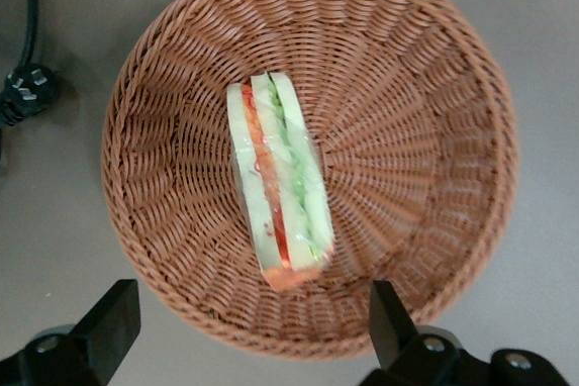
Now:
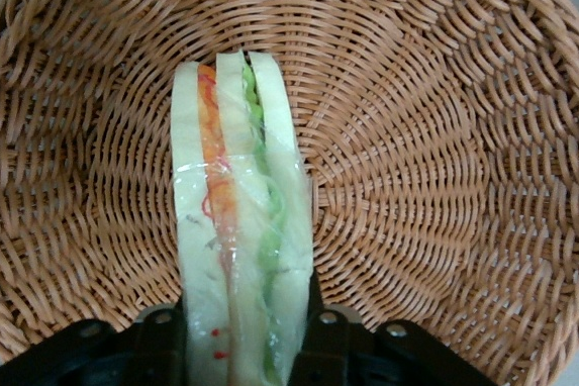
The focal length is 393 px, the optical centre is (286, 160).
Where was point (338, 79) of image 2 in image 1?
[329, 81]
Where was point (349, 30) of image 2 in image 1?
[332, 49]
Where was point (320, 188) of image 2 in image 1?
[327, 153]
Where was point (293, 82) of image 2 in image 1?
[300, 87]
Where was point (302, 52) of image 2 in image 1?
[304, 67]
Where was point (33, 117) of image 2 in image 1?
[143, 131]
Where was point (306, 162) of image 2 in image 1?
[315, 138]
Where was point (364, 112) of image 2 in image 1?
[349, 100]
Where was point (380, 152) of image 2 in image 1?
[363, 125]
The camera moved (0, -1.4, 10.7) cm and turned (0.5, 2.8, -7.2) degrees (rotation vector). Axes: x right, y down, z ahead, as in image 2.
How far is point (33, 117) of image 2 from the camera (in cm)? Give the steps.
In image 1: (143, 131)
Lens distortion: small
Corrected for the turn = (143, 131) rotated by (-0.5, -2.8, 7.2) degrees = (126, 115)
Disparity in x = 126 − 33 = 93 px
Pixels from centre = 126 − 286 = -160 px
Depth = (focal length × move right − pixels from centre × move ahead) / disparity = (393 × 0 − (-160) × 10.7) / 93 = (0 − (-1712)) / 93 = 1712 / 93 = 18.4 cm
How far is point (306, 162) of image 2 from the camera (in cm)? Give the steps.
In image 1: (315, 138)
Lens distortion: small
Corrected for the turn = (315, 138) rotated by (-0.5, -2.8, 7.2) degrees = (298, 144)
Disparity in y = 144 − 162 = -18 px
Pixels from centre = 144 − 160 = -16 px
Depth = (focal length × move down − pixels from centre × move ahead) / disparity = (393 × (-1.4) − (-16) × 10.7) / (-18) = (-550.2 − (-171.2)) / (-18) = -379 / (-18) = 21.1 cm
